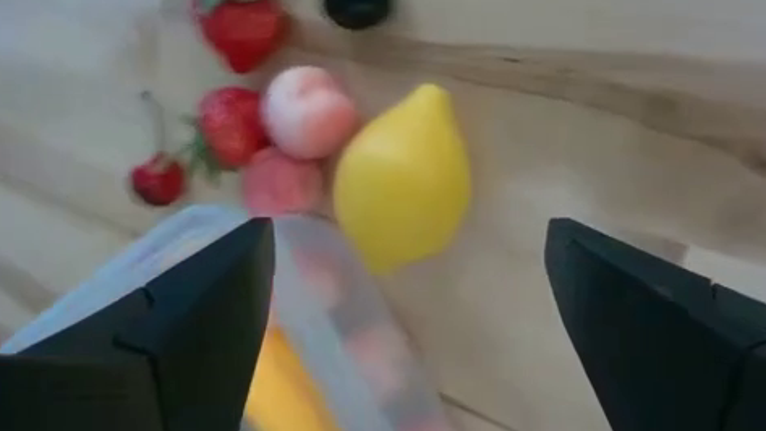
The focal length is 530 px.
[INFO] fingertip approach offset of the lemon @ <402, 179>: 0.052 m
[INFO] the lemon @ <402, 179> side-to-side offset from the fingertips: left: 0.003 m
